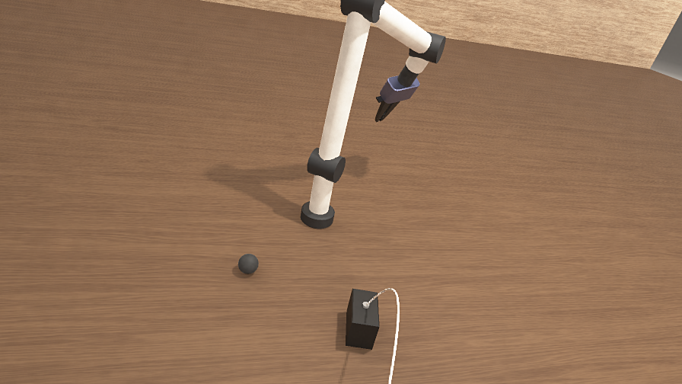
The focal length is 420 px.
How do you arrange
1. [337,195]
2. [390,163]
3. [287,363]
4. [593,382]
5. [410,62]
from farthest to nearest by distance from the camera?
[390,163] > [337,195] > [410,62] > [593,382] > [287,363]

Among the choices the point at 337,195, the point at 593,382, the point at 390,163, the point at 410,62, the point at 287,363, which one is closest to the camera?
the point at 287,363

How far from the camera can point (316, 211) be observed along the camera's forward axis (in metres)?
1.07

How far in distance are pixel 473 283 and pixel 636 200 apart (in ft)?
3.31

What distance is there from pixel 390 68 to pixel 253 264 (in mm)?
2036

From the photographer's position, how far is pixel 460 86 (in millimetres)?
2573

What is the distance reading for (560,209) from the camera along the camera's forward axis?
1420mm

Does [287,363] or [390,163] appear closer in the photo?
[287,363]

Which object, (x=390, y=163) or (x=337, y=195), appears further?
(x=390, y=163)

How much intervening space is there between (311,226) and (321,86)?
3.882 ft

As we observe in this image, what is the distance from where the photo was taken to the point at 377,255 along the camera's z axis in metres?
1.03

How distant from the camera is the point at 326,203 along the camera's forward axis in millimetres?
1067

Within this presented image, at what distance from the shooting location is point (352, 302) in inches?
31.28

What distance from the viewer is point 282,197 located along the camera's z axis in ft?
3.87

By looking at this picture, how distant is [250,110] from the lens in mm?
1674

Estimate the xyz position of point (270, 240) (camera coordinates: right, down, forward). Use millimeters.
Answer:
(-168, 116, 1011)

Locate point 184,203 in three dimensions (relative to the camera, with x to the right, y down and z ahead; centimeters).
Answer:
(-39.7, 3.0, 107.4)

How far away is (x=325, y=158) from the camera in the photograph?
3.282 feet

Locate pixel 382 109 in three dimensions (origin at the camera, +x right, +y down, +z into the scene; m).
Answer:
(0.122, -0.243, 1.247)

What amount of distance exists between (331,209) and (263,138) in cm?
50.4

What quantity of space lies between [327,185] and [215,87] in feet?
3.38

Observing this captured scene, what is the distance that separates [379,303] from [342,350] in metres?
0.15
